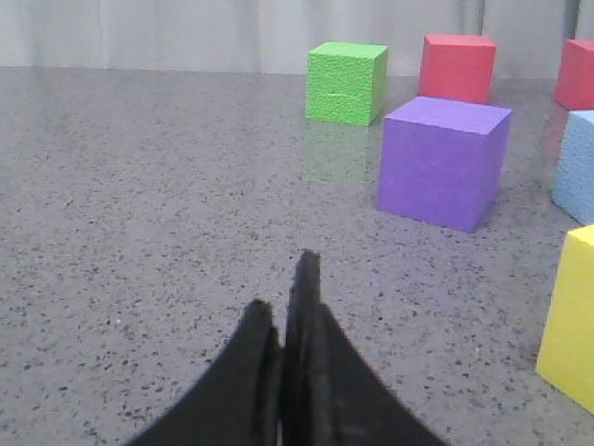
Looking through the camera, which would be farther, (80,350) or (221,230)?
(221,230)

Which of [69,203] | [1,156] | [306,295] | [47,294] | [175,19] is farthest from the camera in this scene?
[175,19]

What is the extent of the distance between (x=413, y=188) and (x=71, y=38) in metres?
0.53

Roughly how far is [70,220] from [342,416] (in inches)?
12.52

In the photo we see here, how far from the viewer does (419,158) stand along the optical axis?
361 millimetres

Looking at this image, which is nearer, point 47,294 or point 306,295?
point 306,295

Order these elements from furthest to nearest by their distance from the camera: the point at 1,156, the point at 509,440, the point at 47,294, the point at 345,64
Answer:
the point at 345,64 > the point at 1,156 > the point at 47,294 > the point at 509,440

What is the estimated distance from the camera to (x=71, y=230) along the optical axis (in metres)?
0.35

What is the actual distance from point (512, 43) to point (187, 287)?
0.58 metres

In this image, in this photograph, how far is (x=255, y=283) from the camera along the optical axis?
12.02 inches

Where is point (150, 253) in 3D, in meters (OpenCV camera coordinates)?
(-0.078, 0.016, 0.330)

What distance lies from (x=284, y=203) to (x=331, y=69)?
0.20 meters

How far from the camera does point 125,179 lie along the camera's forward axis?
0.42 metres

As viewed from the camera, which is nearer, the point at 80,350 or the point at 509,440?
the point at 509,440

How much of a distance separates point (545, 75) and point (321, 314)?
72.7cm

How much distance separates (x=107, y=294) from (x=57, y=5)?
1.777ft

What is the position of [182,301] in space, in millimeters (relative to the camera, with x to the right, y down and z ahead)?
(-53, 36, 290)

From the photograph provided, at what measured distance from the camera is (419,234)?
360 millimetres

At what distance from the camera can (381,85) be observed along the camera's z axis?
57.3cm

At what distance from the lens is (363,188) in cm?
42.0

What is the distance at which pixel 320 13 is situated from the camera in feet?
2.36

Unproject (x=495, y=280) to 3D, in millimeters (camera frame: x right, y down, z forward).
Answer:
(100, 29, 314)

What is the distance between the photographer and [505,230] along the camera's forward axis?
366 mm
